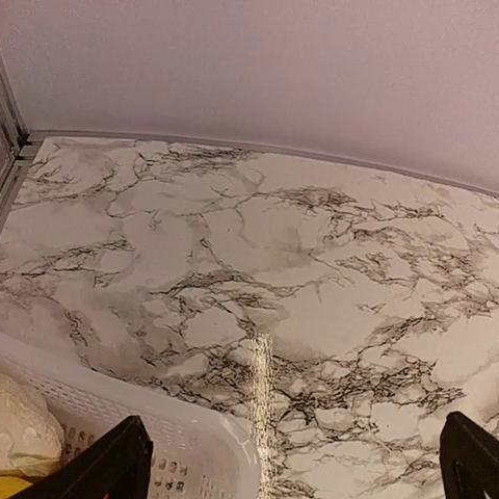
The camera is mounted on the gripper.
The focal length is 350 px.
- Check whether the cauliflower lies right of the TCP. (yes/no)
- no
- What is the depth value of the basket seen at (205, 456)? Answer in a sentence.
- From where the picture was taken, the basket is about 9.1 in away.
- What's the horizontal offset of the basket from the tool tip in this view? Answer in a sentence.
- Compared with the fingertips, the basket sits off to the side by 2.6 in to the left.
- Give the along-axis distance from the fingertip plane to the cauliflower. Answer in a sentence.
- The remaining forward travel before the fingers are even with the cauliflower is 1.5 in.
